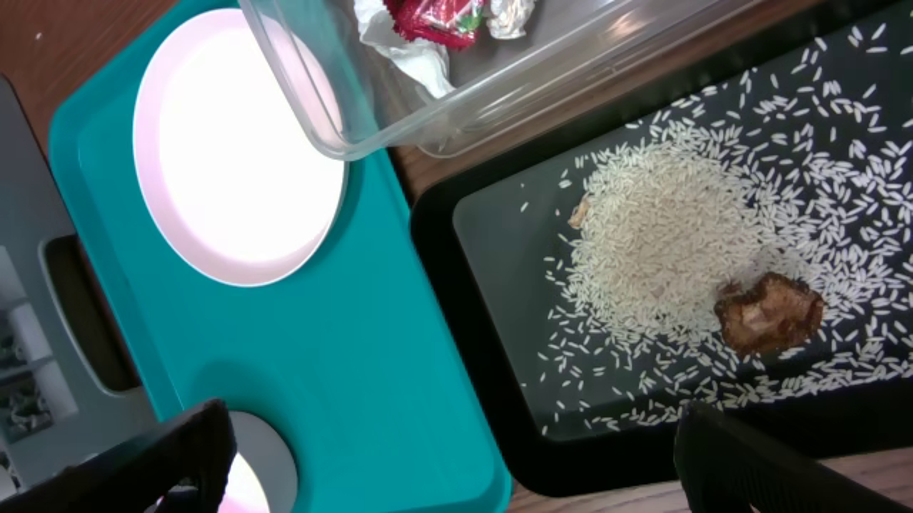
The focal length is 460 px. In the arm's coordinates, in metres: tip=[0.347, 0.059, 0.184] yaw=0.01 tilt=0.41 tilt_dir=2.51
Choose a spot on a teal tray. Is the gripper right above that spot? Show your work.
Teal tray: pixel (321, 349)
Going straight down, the gripper lands at: (561, 258)
Error right in the image ≈ -0.172 m
Error up in the image ≈ -0.082 m
Image right, in the arm's axes = (cos(yaw), sin(yaw)) = (cos(0.01), sin(0.01)) = (1.000, 0.010)
Image up, in the arm's axes = (-sin(yaw), cos(yaw)) = (-0.010, 1.000)
Move = error right × image right + error up × image up = -0.172 × (1.000, 0.010) + (-0.082) × (-0.010, 1.000) = (-0.171, -0.084) m
Goal = tip + move = (0.347, 0.059) + (-0.171, -0.084) = (0.176, -0.025) m
Distance to move = √((-0.171)² + (-0.084)²) = 0.191 m
Lined up (within 0.02 m)? 0.191 ≥ 0.02, so no
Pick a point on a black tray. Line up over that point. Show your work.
Black tray: pixel (850, 421)
Going straight down, the gripper lands at: (561, 258)
Error right in the image ≈ 0.149 m
Error up in the image ≈ -0.072 m
Image right, in the arm's axes = (cos(yaw), sin(yaw)) = (cos(0.01), sin(0.01)) = (1.000, 0.010)
Image up, in the arm's axes = (-sin(yaw), cos(yaw)) = (-0.010, 1.000)
Move = error right × image right + error up × image up = 0.149 × (1.000, 0.010) + (-0.072) × (-0.010, 1.000) = (0.150, -0.071) m
Goal = tip + move = (0.347, 0.059) + (0.150, -0.071) = (0.497, -0.012) m
Distance to move = √(0.150² + (-0.071)²) = 0.166 m
Lined up before moving (within 0.02 m)? 0.166 ≥ 0.02, so no
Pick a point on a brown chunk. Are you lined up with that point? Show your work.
Brown chunk: pixel (772, 315)
Going straight down, the gripper lands at: (561, 258)
Error right in the image ≈ 0.103 m
Error up in the image ≈ -0.016 m
Image right, in the arm's axes = (cos(yaw), sin(yaw)) = (cos(0.01), sin(0.01)) = (1.000, 0.010)
Image up, in the arm's axes = (-sin(yaw), cos(yaw)) = (-0.010, 1.000)
Move = error right × image right + error up × image up = 0.103 × (1.000, 0.010) + (-0.016) × (-0.010, 1.000) = (0.103, -0.015) m
Goal = tip + move = (0.347, 0.059) + (0.103, -0.015) = (0.450, 0.044) m
Distance to move = √(0.103² + (-0.015)²) = 0.104 m
Lined up (within 0.02 m)? 0.104 ≥ 0.02, so no
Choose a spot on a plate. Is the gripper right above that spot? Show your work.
Plate: pixel (243, 187)
Going straight down, the gripper lands at: (561, 258)
Error right in the image ≈ -0.232 m
Error up in the image ≈ 0.036 m
Image right, in the arm's axes = (cos(yaw), sin(yaw)) = (cos(0.01), sin(0.01)) = (1.000, 0.010)
Image up, in the arm's axes = (-sin(yaw), cos(yaw)) = (-0.010, 1.000)
Move = error right × image right + error up × image up = -0.232 × (1.000, 0.010) + 0.036 × (-0.010, 1.000) = (-0.232, 0.034) m
Goal = tip + move = (0.347, 0.059) + (-0.232, 0.034) = (0.115, 0.093) m
Distance to move = √((-0.232)² + 0.034²) = 0.234 m
Lined up (within 0.02 m)? 0.234 ≥ 0.02, so no
